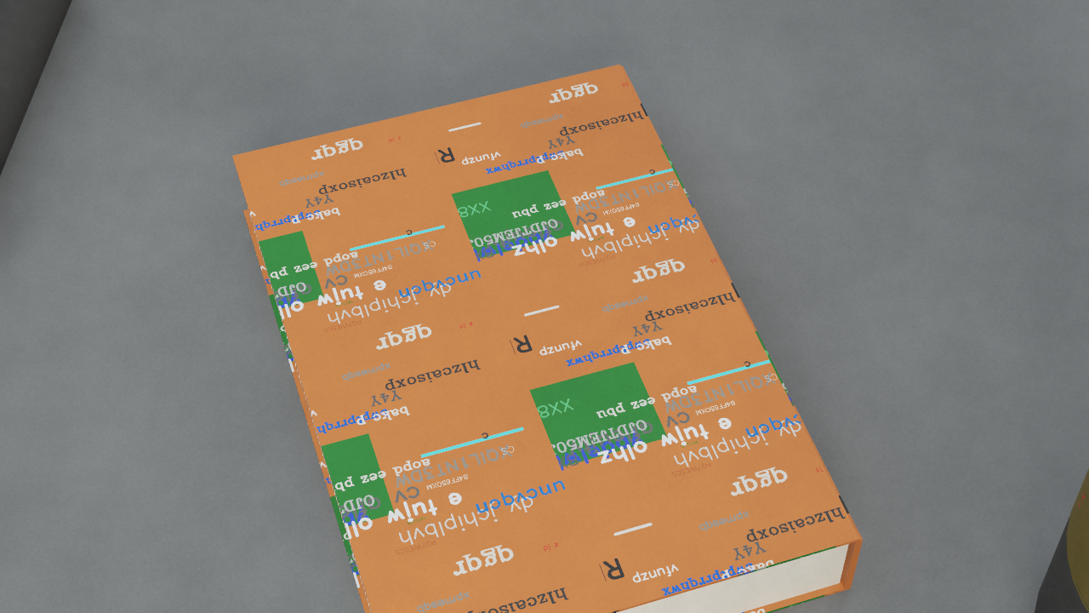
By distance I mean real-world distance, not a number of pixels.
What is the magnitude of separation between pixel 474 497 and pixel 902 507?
0.122 m

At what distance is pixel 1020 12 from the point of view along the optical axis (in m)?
0.640

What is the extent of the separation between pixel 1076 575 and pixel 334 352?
8.12 inches

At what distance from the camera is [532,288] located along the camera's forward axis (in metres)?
0.530

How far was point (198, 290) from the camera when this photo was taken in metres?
0.564

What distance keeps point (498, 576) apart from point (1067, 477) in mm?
168

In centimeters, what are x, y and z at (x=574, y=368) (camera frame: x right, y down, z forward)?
(0.8, 1.7, 51.2)

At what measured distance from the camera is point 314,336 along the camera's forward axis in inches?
20.46

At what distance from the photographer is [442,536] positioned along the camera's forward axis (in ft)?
1.571

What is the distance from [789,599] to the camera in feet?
1.625

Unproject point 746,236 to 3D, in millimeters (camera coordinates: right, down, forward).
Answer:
(63, -22, 577)

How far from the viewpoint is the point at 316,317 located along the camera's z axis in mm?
524

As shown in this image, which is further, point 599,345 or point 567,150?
point 567,150

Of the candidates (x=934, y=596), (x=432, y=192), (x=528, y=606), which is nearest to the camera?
(x=528, y=606)

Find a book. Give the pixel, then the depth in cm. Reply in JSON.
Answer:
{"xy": [536, 367], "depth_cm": 51.3}

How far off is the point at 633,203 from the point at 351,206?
84 mm

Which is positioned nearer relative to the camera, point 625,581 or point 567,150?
point 625,581

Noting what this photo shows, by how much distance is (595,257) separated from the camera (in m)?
0.537
